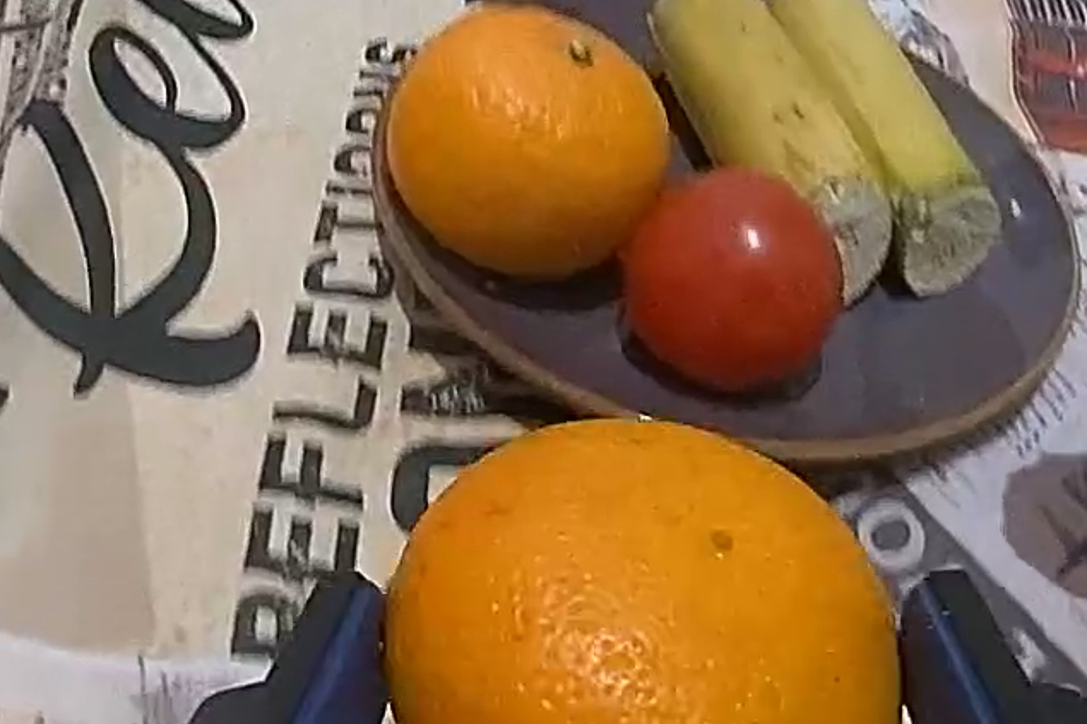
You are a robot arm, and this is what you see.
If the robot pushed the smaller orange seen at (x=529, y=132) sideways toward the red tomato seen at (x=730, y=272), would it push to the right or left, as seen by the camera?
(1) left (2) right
(2) right
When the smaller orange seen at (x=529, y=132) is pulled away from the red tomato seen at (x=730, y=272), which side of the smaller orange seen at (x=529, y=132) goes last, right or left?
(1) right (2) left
(1) right
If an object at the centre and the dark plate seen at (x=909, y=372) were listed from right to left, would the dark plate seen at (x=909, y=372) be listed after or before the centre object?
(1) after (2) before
(2) before
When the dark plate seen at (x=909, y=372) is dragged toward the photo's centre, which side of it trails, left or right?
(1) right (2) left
(1) right
